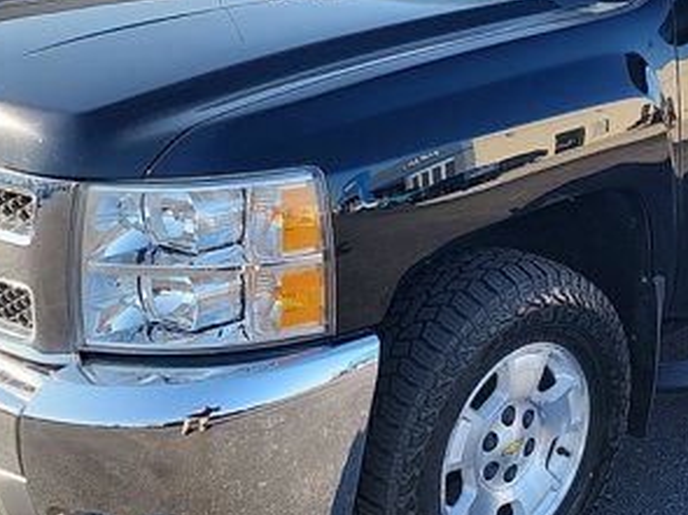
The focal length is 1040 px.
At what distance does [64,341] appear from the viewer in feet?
6.51

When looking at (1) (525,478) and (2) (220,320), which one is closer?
(2) (220,320)

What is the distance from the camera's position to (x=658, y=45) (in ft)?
8.25

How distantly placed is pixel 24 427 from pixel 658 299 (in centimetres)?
158

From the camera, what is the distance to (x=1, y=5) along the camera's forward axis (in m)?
2.87

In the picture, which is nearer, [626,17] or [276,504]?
[276,504]

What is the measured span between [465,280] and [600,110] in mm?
531

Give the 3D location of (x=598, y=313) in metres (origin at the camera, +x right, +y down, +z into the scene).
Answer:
(0.61, 0.13, 2.45)

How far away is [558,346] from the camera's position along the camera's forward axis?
246cm

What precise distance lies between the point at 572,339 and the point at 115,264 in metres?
1.10

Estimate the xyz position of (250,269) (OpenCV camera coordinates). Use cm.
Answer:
(-16, 2, 190)

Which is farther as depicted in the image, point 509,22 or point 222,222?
point 509,22

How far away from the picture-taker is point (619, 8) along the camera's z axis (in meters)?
2.51

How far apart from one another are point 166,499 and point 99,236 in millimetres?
487

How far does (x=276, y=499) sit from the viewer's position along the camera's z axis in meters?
1.98

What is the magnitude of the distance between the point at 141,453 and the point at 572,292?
1.04 meters

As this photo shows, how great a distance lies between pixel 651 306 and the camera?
2.66m

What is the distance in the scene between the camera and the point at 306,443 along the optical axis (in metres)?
1.96

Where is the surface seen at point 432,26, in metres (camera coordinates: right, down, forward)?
(0.21, -0.54, 2.39)

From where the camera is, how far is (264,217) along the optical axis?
6.20ft

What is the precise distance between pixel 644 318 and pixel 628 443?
80 centimetres
